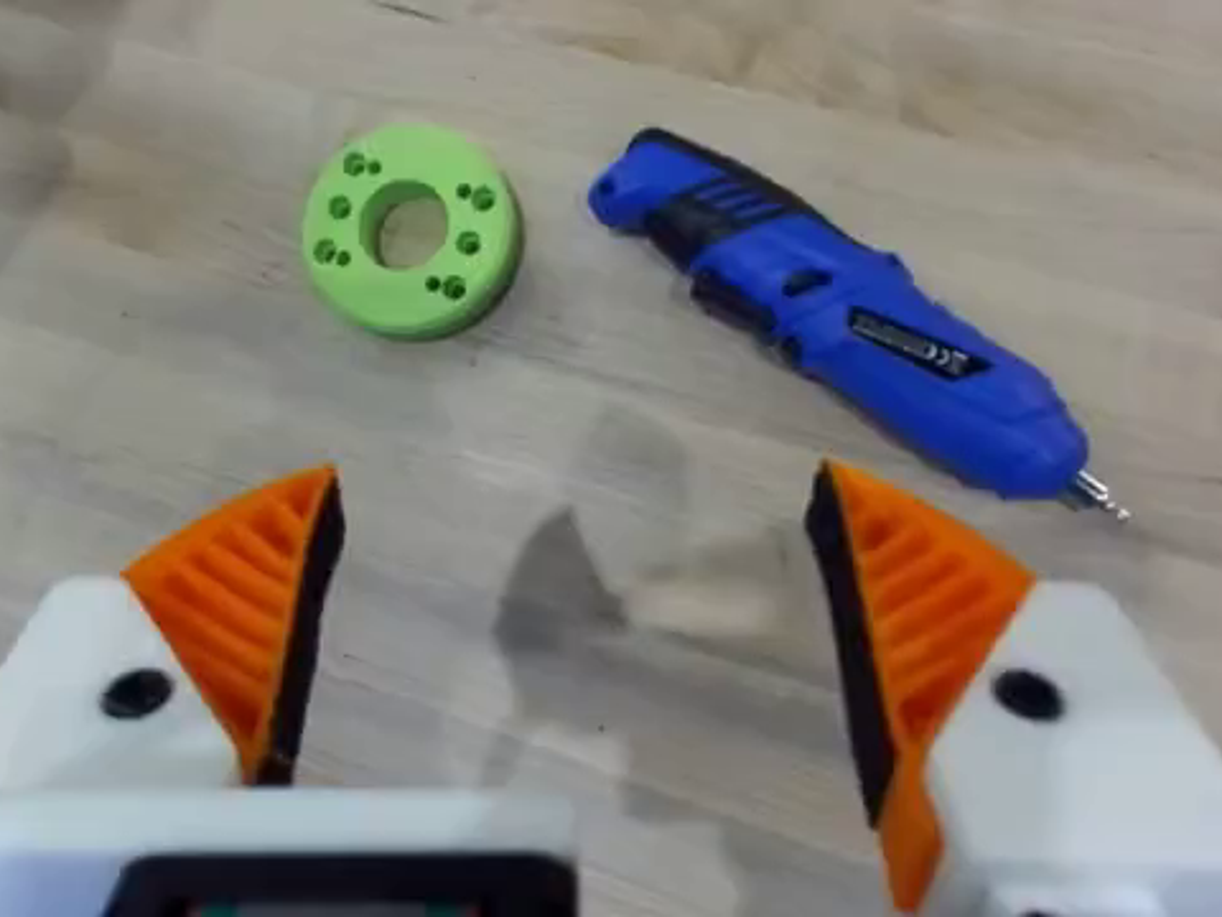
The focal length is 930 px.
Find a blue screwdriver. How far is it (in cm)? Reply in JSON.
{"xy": [793, 281], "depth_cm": 33.6}
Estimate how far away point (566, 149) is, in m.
0.396
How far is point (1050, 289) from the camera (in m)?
0.363
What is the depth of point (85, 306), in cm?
41.9
